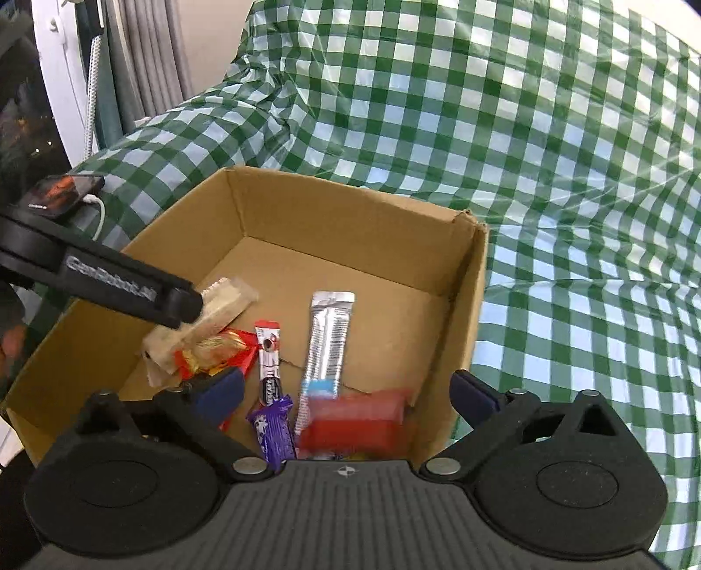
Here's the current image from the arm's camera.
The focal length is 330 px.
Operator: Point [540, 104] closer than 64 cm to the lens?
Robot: Yes
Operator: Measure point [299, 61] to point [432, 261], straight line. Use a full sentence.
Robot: The distance separating point [299, 61] and point [432, 261] is roughly 454 mm.
